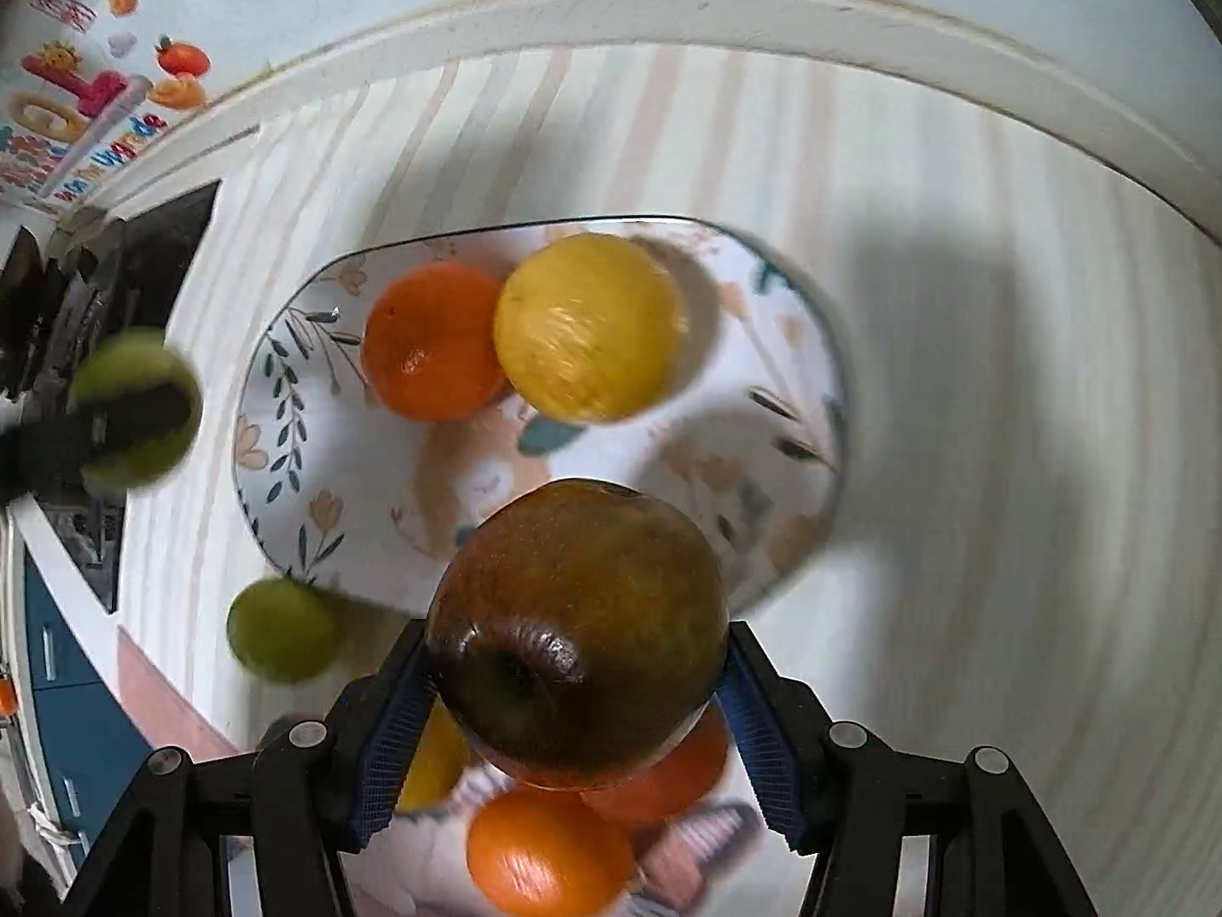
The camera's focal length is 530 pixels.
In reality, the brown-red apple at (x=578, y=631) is 0.055m wide.
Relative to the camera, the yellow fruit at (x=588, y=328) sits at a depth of 0.142m.
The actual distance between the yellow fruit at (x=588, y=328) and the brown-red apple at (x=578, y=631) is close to 0.090m.
